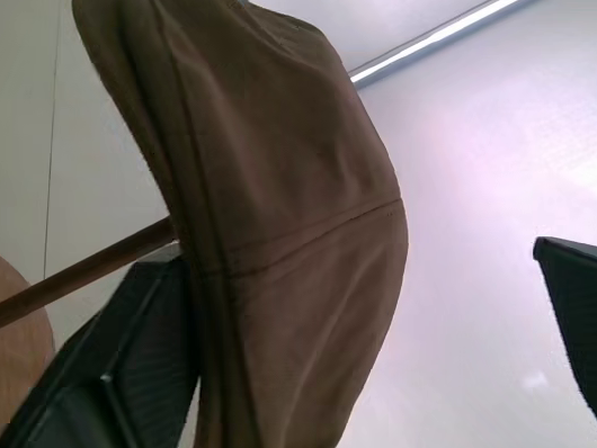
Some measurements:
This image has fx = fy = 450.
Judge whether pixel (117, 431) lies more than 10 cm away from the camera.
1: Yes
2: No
2
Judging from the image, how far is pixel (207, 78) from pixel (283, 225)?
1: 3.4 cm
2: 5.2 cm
1
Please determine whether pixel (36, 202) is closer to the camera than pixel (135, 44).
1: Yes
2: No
2
